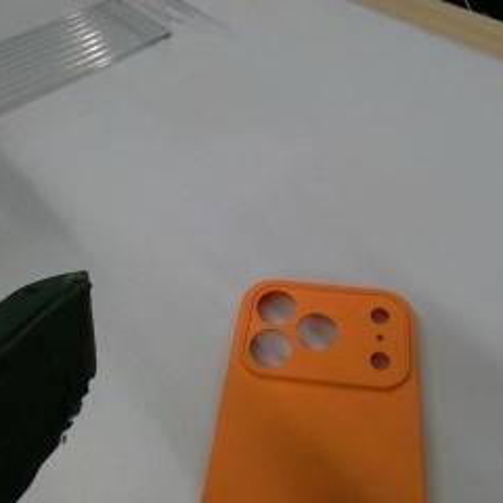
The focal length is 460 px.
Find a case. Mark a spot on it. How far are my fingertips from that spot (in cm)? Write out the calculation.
Where the fingertips would meet: pixel (306, 277), depth ≈ 11.2 cm
Case: pixel (319, 401), depth ≈ 17.0 cm
Ahead = object depth − fingertip depth = 17.0 − 11.2 = 5.8 cm
Right of the fingertips ≈ 0.9 cm
Down from the fingertips ≈ 4.9 cm
Distance = √(ahead² + right² + down²) = √(5.8² + 0.9² + 4.9²) = 7.6 cm
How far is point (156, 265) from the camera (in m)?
0.227
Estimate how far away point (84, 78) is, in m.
0.333
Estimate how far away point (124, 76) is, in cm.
33.2
